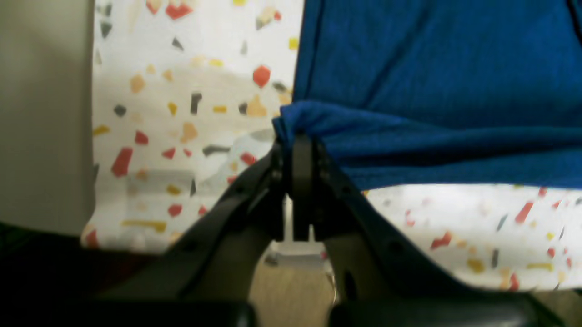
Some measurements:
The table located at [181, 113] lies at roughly 17 centimeters from the camera.
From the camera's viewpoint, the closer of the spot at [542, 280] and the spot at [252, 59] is the spot at [252, 59].
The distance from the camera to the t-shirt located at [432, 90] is 18 centimeters.
